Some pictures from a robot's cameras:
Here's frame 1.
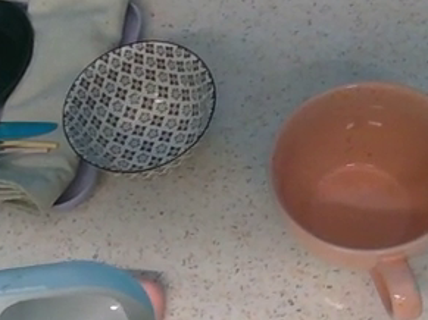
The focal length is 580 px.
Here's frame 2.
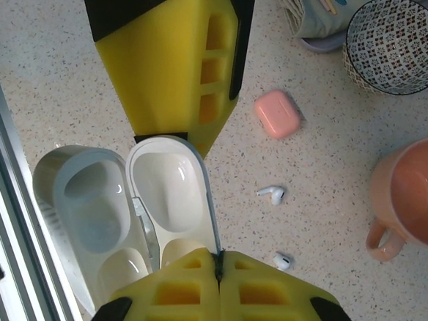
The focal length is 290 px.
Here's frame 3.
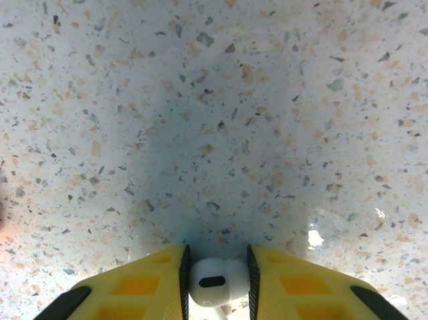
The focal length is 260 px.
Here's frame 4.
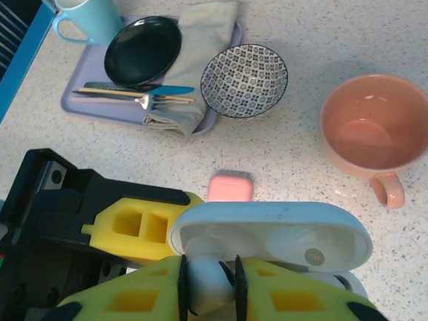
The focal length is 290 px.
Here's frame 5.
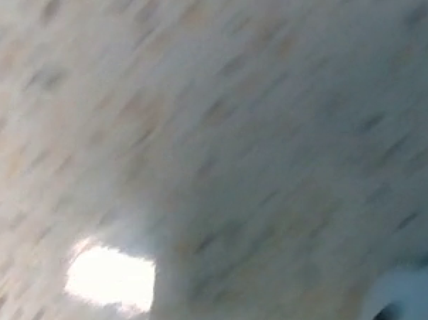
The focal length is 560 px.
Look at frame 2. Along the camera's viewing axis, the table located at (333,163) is 36 centimeters out.
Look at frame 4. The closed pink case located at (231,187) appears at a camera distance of 39 centimeters.
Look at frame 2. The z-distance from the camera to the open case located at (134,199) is 8 centimeters.
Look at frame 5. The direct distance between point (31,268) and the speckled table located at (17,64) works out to 4 centimeters.
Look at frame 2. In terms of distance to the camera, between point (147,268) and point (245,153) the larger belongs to point (245,153).
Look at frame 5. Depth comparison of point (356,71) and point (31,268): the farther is point (31,268).
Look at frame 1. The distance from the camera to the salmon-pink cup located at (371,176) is 43 centimeters.
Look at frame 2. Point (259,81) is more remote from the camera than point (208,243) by 29 centimeters.
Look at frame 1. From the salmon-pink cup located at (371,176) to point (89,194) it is 22 centimeters.
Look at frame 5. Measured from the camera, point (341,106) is 9 centimeters away.
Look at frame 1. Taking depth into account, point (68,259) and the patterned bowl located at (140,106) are 14 centimeters apart.
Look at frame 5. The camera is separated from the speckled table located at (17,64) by 10 centimeters.
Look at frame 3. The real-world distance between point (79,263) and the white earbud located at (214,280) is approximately 5 centimeters.
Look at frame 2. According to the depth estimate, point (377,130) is 37 centimeters from the camera.
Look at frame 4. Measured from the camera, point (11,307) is 11 centimeters away.
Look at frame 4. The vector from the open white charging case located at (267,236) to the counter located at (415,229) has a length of 34 centimeters.
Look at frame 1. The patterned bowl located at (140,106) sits 49 centimeters from the camera.
